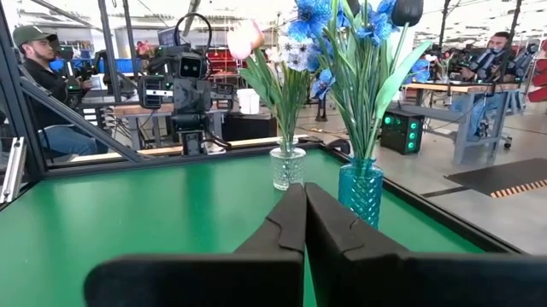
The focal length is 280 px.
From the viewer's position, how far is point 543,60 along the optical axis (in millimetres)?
3454

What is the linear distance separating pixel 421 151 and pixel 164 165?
350.2cm

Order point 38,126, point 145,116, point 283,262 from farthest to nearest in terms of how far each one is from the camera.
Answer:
point 145,116 → point 38,126 → point 283,262

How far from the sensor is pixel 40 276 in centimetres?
34.2

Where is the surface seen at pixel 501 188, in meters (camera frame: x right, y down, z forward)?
(2.060, 0.328, 2.440)

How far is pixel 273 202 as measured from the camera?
51.7cm

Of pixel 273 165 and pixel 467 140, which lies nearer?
pixel 273 165

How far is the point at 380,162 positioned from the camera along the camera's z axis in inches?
123.37

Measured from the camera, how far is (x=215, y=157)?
2.477 ft

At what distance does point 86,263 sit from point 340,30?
43.3 cm

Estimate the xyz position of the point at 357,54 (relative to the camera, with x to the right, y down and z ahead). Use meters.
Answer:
(0.094, -0.106, 0.300)

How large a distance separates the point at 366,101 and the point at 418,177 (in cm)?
275.2

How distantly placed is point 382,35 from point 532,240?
2.239 meters

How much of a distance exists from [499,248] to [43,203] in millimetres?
767

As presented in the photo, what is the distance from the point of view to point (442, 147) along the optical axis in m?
3.573

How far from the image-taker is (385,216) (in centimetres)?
45.9

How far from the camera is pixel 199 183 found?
60.7 cm

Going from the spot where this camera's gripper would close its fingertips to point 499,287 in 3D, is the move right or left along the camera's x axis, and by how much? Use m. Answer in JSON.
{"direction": "right", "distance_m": 0.018}

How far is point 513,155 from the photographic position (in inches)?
126.01

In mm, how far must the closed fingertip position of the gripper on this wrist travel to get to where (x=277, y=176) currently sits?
456

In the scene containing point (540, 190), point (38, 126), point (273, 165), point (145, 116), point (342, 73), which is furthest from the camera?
point (540, 190)

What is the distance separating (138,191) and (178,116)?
0.668ft

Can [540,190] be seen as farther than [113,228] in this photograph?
Yes

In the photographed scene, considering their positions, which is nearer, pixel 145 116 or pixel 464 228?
pixel 464 228

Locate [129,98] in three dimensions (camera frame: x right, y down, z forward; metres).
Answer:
(-1.146, -0.430, 2.222)

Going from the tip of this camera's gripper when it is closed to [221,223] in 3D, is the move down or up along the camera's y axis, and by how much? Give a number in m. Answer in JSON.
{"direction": "down", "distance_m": 0.099}

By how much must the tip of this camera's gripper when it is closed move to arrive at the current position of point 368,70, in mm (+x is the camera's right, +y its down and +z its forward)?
(97, -108, 192)
